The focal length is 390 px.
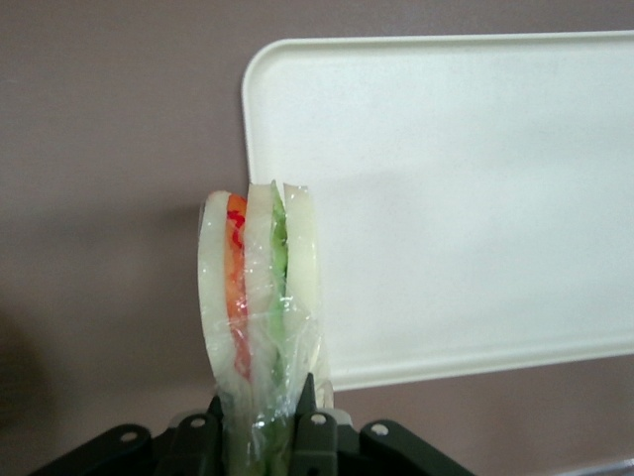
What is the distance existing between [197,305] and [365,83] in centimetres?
21.0

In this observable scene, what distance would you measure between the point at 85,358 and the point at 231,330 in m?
0.22

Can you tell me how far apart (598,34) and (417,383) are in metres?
0.31

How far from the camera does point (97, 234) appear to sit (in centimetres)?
27.8

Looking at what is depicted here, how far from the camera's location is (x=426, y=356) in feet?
1.10

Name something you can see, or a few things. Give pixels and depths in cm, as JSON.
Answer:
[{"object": "sandwich", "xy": [260, 287], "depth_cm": 15.7}, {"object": "cream tray", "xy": [445, 198], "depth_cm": 30.3}]

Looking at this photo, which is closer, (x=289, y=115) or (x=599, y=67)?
(x=289, y=115)

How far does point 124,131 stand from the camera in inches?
10.39

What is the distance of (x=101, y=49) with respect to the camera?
0.25m

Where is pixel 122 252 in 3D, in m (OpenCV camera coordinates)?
(-0.146, 0.007, 0.284)

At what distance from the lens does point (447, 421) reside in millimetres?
359

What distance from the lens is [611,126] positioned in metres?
0.31

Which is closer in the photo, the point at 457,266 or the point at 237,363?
the point at 237,363

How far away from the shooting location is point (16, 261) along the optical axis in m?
0.28

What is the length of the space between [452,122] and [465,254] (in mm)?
106

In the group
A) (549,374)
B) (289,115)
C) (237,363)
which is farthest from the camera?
(549,374)

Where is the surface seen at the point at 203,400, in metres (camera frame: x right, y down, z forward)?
(-0.098, 0.132, 0.323)

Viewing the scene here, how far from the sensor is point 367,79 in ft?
0.90
